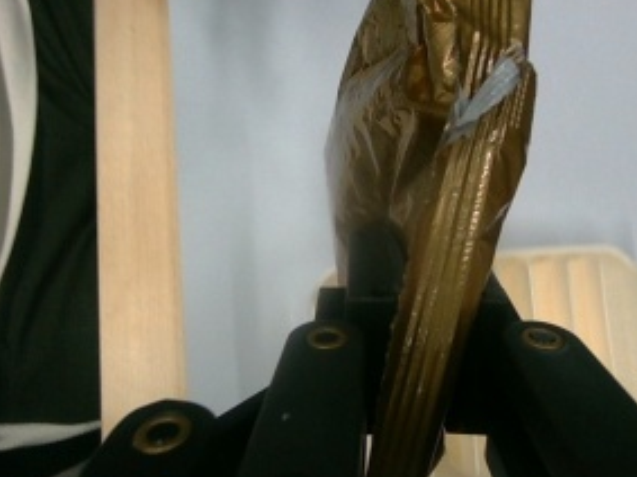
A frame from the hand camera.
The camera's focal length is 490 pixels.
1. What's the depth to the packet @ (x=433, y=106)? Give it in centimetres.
Approx. 7 cm
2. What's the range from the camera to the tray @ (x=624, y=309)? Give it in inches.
Approx. 13 in
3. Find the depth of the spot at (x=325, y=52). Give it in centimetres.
Approx. 37 cm
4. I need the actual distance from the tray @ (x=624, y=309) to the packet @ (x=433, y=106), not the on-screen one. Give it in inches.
Approx. 13 in
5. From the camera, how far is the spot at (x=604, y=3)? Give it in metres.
Approx. 0.40 m
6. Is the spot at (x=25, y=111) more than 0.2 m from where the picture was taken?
Yes
